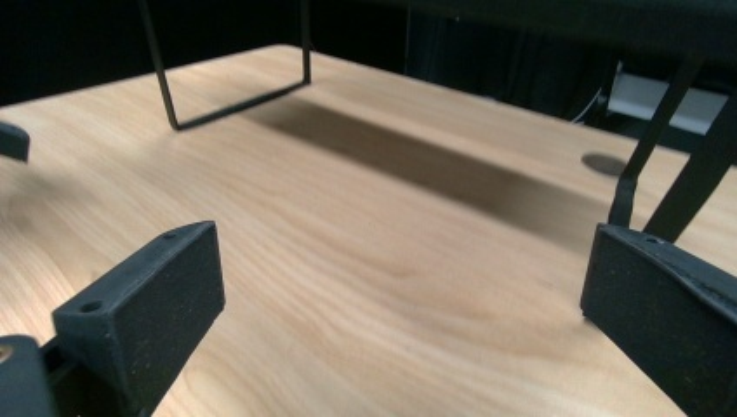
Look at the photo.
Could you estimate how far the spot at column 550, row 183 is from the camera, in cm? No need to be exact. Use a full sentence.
Measured from the camera, the spot at column 550, row 183 is 24 cm away.
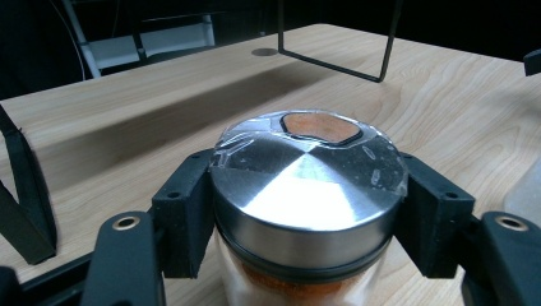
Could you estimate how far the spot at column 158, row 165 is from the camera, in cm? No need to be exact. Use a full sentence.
Measured from the camera, the spot at column 158, row 165 is 21 cm away.
